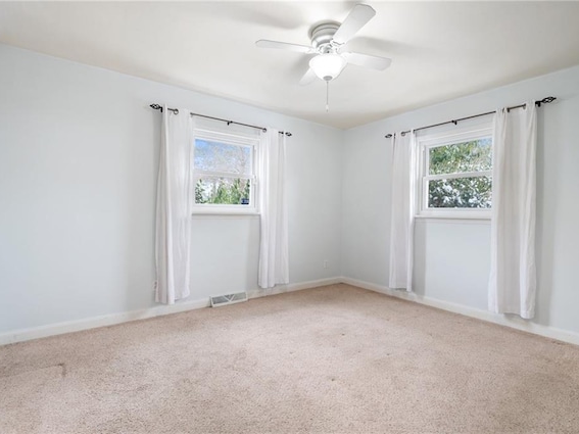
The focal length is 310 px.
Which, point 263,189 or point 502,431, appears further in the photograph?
point 263,189

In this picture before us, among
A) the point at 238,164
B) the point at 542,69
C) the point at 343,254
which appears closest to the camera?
the point at 542,69

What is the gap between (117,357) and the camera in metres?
2.27

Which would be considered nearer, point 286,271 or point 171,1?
point 171,1

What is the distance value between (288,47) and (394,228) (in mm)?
2670

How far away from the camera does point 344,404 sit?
1770mm

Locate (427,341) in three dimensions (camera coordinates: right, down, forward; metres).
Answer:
(1.19, 1.08, 2.71)

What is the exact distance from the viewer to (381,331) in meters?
2.92

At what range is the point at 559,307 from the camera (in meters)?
2.83

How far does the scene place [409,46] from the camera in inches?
95.8

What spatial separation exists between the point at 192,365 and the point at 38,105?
248 cm

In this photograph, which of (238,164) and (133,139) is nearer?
(133,139)

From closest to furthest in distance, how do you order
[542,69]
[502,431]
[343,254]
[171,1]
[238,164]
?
[502,431], [171,1], [542,69], [238,164], [343,254]

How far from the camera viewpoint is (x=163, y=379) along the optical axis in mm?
1988

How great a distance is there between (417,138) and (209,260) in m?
2.97

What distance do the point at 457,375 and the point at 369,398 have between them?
74cm

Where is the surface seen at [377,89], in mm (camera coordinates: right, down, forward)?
(924, -1346, 3295)

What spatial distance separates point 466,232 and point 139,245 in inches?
138

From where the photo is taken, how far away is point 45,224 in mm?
2603

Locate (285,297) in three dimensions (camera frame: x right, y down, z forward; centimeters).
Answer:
(-6, 105, 405)

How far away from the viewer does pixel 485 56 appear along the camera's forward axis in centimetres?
258

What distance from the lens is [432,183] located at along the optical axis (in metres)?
3.92

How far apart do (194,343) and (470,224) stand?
3.06 metres
